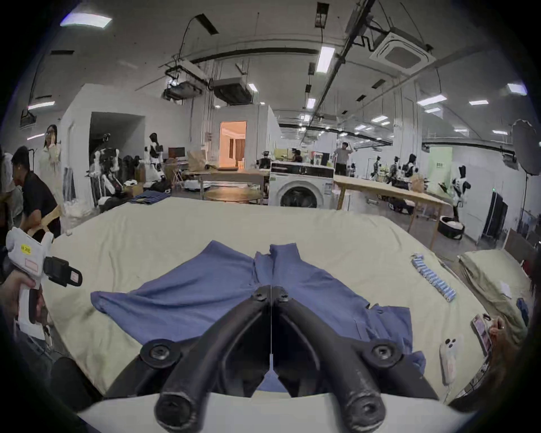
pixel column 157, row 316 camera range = 0.2 m
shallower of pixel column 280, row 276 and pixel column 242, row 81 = pixel column 280, row 276
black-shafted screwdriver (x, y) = not in this picture
